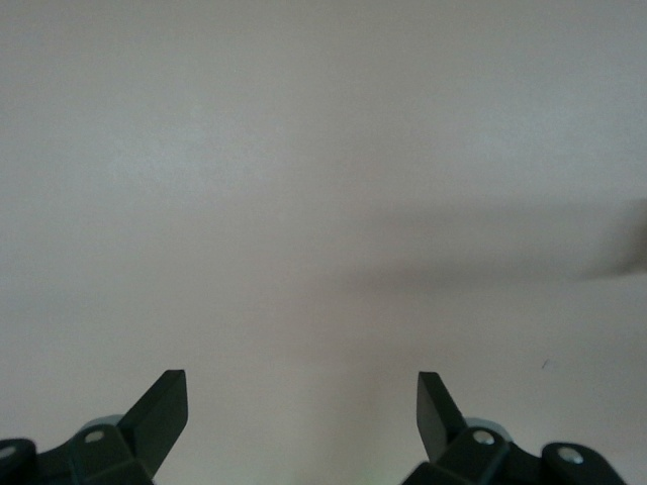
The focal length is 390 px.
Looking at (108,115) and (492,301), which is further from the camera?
(492,301)

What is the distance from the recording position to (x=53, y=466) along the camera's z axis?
0.103 m

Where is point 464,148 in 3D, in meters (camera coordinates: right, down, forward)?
(0.206, -0.148, 0.585)

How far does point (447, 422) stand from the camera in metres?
0.115

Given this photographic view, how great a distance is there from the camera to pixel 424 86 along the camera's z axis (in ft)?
1.862

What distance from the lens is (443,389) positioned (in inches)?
5.30

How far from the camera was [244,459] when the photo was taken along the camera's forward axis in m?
0.661

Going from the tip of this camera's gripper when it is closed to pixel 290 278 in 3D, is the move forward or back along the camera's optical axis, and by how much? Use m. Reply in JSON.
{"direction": "forward", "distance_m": 0.446}

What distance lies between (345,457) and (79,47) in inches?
29.61

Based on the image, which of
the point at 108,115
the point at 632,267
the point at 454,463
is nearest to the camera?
the point at 454,463

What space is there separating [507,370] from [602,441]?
0.725ft

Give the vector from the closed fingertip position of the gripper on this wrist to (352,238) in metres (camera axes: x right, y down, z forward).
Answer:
(0.050, -0.074, 0.438)

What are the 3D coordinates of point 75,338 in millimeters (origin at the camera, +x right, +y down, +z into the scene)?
(-399, 146, 616)

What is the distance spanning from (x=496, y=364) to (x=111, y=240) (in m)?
0.642

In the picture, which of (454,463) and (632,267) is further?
(632,267)

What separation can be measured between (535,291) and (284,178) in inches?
17.15

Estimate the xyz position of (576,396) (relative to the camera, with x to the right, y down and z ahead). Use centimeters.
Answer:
(42.3, 25.3, 65.6)

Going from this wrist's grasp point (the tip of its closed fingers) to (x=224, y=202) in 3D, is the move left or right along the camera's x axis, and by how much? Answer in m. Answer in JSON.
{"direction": "left", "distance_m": 0.142}

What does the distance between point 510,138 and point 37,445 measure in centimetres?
89.9

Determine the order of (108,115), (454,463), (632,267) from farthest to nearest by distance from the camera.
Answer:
(632,267) > (108,115) > (454,463)

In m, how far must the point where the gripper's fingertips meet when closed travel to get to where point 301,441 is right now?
0.561

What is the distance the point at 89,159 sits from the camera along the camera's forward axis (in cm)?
57.0

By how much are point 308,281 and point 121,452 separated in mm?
510

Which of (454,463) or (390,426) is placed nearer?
(454,463)

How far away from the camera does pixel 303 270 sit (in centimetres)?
60.8

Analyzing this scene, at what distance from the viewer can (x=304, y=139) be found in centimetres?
57.5

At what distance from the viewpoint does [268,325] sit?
0.622 m
